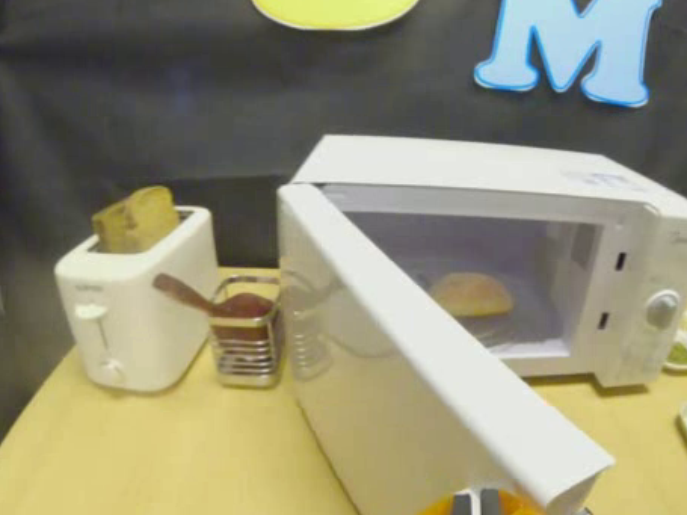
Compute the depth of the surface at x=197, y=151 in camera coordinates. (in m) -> 0.770 m
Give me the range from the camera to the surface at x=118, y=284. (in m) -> 0.463 m
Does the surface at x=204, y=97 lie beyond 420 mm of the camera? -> yes
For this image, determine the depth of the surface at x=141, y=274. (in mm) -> 474 mm
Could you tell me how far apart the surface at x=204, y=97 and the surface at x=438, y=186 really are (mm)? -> 507 mm
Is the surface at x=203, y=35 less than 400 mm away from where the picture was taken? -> no
